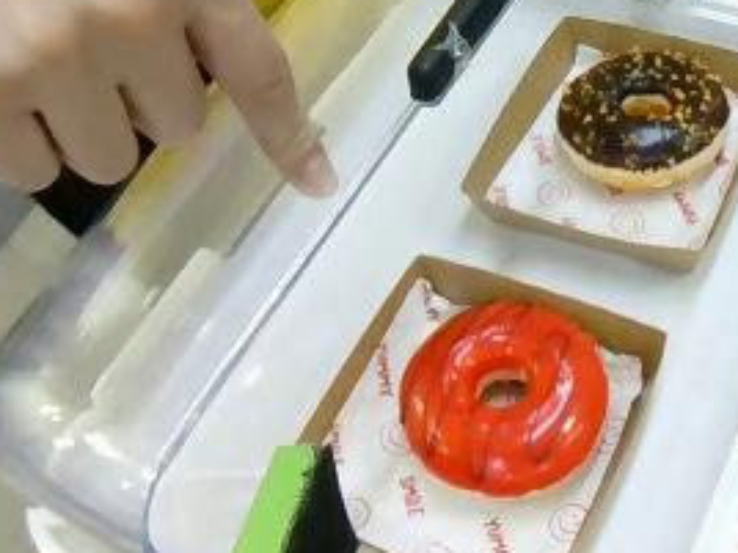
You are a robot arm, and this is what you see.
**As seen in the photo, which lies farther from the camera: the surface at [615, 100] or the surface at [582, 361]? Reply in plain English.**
Of the surface at [615, 100] and the surface at [582, 361], the one sitting further away is the surface at [615, 100].

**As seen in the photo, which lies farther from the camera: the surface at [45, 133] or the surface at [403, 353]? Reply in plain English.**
Of the surface at [45, 133] and the surface at [403, 353], the one sitting further away is the surface at [403, 353].

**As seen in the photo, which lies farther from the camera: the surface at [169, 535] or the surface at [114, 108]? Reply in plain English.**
Of the surface at [169, 535] and the surface at [114, 108], the one sitting further away is the surface at [169, 535].

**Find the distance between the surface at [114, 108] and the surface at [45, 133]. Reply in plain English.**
distance from the surface at [114, 108] to the surface at [45, 133] is roughly 0.8 inches

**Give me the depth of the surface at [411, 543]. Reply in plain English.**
The range from the camera to the surface at [411, 543] is 17.0 inches.

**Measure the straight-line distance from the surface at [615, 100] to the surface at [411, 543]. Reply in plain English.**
The actual distance between the surface at [615, 100] and the surface at [411, 543] is close to 10.1 inches.

